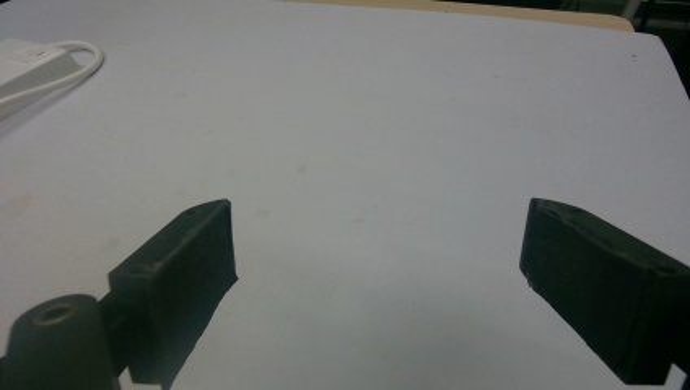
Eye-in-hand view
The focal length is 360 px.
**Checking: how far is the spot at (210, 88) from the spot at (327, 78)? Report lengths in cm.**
11.1 cm or so.

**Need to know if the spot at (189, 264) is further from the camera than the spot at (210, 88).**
No.

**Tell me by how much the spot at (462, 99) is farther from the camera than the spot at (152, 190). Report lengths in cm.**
Close to 4.7 cm.

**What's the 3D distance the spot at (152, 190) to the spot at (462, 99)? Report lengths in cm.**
roughly 24.0 cm

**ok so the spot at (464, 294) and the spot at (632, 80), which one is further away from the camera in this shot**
The spot at (632, 80) is more distant.

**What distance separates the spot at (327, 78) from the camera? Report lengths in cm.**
Around 32.4 cm.

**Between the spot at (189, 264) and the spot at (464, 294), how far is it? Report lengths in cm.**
approx 13.6 cm

